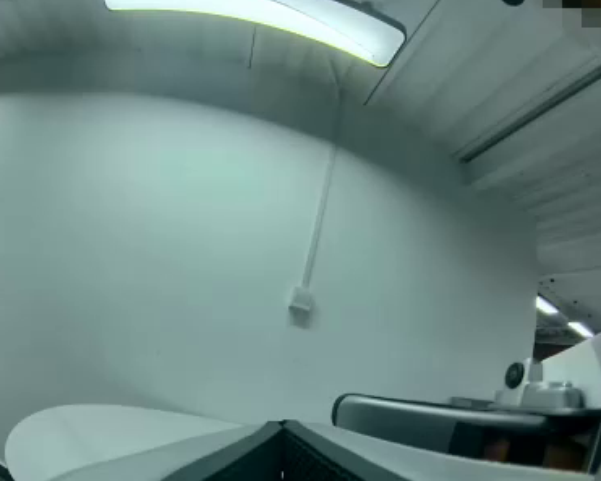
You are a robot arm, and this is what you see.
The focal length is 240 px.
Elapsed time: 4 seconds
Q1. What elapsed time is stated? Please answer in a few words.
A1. 4 seconds

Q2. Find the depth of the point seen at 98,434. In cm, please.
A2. 41.5

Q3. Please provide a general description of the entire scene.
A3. The photo shows an indoor space with a large, plain pale wall beneath a ribbed ceiling, where a bright light fixture is mounted. A thin vertical conduit runs down the wall to a small white box. Pale curved surfaces and a dark angular object appear along the bottom edge, with some dark and white equipment at the lower right.

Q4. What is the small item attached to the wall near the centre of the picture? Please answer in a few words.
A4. A white, box-shaped wall fitting

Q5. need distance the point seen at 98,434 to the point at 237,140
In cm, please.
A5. 128.0

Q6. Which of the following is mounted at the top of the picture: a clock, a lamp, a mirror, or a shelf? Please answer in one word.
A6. Lamp

